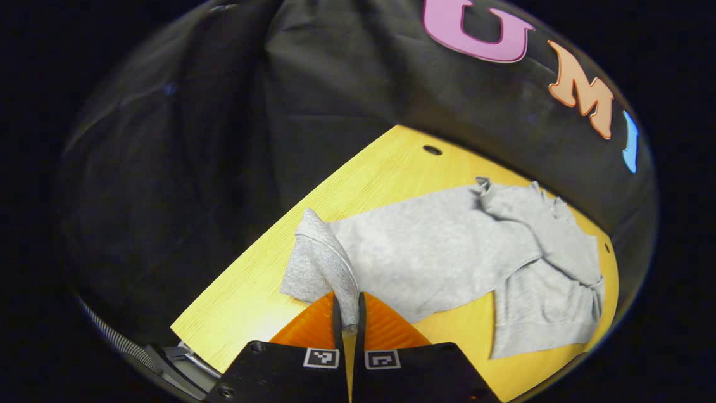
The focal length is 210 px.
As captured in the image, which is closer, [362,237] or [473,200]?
[362,237]

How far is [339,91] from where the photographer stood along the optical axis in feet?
1.634

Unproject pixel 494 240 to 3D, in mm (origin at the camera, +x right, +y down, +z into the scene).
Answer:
(202, 62, 245)

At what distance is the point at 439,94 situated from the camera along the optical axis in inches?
18.10

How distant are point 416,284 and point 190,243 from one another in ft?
1.642

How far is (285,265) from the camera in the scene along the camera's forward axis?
189 millimetres

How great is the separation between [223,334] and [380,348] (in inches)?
5.91

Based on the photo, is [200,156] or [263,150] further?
[263,150]

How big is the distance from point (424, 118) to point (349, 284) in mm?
571

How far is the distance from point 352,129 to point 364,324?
1.916 ft

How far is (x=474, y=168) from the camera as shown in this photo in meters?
0.432

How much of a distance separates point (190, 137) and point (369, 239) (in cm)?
42.3

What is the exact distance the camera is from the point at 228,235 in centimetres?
50.1

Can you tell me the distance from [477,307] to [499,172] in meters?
0.445

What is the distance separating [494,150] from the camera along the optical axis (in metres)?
0.485

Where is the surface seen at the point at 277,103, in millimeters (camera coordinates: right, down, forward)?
(-231, -329, 496)

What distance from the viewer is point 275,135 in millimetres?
566

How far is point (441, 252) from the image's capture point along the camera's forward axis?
230mm

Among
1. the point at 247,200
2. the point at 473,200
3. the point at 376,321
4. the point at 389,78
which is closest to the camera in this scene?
the point at 376,321

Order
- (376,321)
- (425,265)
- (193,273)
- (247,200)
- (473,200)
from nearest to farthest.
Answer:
(376,321) → (425,265) → (473,200) → (193,273) → (247,200)

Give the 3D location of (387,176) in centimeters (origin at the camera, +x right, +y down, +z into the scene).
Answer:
(5.2, -5.0, 34.7)

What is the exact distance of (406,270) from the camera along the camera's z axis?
0.209m

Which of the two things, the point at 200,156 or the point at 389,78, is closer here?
the point at 200,156
